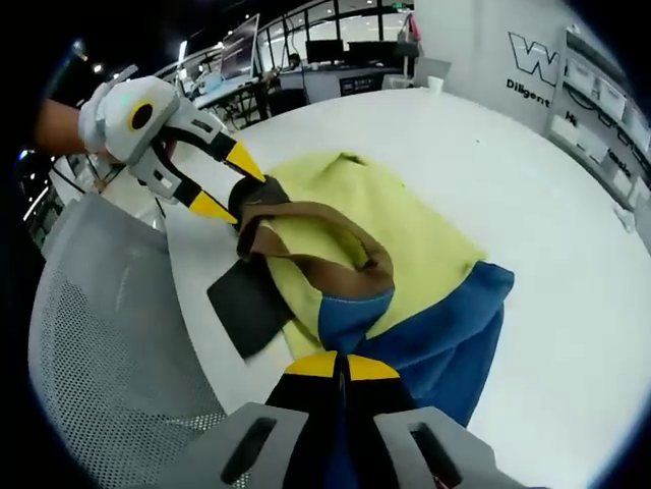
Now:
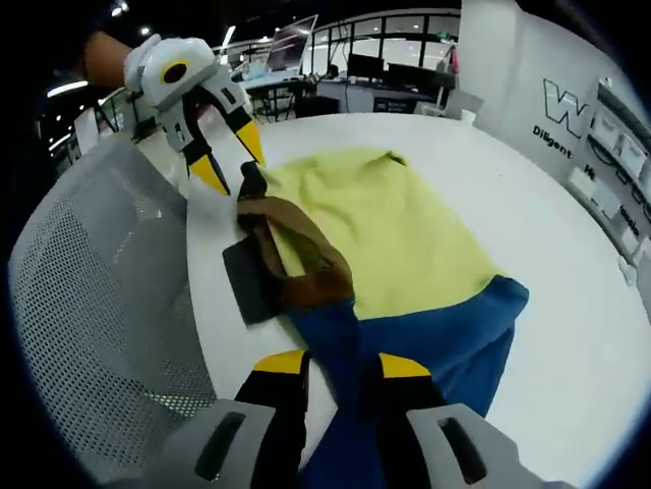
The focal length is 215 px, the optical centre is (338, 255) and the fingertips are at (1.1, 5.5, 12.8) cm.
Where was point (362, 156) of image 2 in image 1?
[317, 163]
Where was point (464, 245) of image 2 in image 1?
[441, 233]
